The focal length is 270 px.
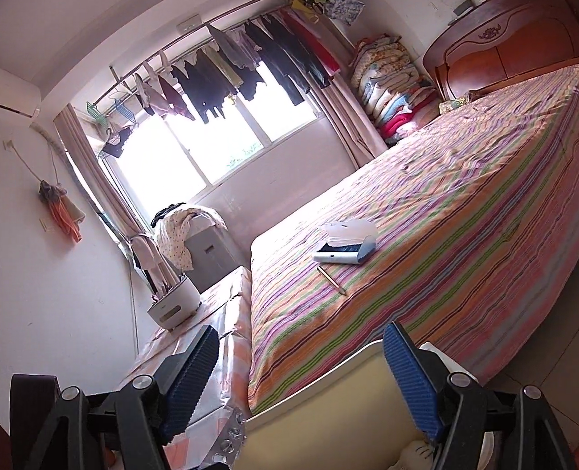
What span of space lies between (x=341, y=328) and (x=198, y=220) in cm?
208.6

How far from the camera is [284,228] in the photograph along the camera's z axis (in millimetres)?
1271

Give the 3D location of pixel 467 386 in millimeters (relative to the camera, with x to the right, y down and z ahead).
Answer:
(53, 45, 60)

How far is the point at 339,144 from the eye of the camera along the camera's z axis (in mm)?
2886

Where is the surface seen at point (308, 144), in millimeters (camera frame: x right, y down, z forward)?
(203, -983, 2869)

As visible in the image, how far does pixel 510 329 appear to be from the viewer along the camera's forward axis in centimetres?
37.6

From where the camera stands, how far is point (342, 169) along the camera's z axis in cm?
291.8

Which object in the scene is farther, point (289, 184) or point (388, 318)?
point (289, 184)

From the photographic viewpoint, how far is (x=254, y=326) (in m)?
0.529

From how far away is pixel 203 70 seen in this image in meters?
2.064

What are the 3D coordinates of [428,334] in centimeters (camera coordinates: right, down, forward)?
(21.0, 14.8, 35.7)

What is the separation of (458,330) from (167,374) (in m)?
0.436

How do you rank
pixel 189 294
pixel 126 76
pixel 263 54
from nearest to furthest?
pixel 189 294, pixel 126 76, pixel 263 54

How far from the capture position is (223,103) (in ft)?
7.625

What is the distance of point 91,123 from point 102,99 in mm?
607

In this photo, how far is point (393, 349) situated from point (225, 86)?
250.2 cm

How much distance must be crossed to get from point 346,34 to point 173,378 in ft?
11.945

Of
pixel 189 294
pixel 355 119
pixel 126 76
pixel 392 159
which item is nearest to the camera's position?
pixel 189 294

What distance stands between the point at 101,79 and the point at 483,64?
3122 millimetres

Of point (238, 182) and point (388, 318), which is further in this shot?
point (238, 182)

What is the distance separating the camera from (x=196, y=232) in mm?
2222

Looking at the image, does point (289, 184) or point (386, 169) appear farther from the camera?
point (289, 184)

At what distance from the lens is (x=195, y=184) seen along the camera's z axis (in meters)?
2.764
